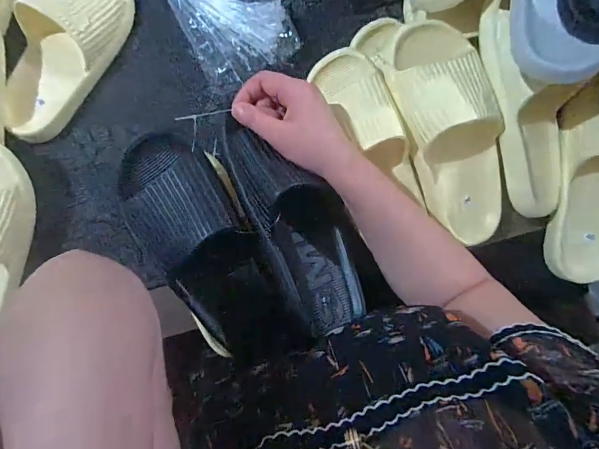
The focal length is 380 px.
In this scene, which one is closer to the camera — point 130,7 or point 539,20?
point 539,20

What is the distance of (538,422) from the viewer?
0.211m

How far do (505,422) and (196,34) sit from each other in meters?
0.515

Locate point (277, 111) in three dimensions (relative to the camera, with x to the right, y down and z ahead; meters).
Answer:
(-0.022, -0.114, 0.388)

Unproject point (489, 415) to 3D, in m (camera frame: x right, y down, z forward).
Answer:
(0.110, 0.111, 0.224)

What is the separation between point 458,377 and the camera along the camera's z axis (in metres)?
0.253

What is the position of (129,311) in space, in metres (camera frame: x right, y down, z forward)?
(-0.110, 0.056, 0.248)

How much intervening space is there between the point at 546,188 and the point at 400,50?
241 mm

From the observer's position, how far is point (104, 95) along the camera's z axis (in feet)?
1.670

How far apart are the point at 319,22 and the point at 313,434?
1.603ft

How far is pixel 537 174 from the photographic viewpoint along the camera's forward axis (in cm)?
45.7

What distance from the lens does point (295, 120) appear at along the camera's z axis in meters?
0.358

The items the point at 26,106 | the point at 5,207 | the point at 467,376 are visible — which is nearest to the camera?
the point at 467,376

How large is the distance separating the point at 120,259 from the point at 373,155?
1.101 feet

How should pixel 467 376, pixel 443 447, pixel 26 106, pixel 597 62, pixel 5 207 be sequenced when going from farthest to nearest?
pixel 26 106 → pixel 5 207 → pixel 597 62 → pixel 467 376 → pixel 443 447

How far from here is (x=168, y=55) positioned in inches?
19.69

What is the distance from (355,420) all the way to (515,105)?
1.184ft

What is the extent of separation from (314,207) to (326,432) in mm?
224

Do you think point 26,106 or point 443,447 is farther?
point 26,106

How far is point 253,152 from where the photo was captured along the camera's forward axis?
0.366 m

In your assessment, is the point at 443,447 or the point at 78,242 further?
the point at 78,242

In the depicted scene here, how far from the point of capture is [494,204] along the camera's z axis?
0.451 metres

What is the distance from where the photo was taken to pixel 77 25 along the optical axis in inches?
18.05
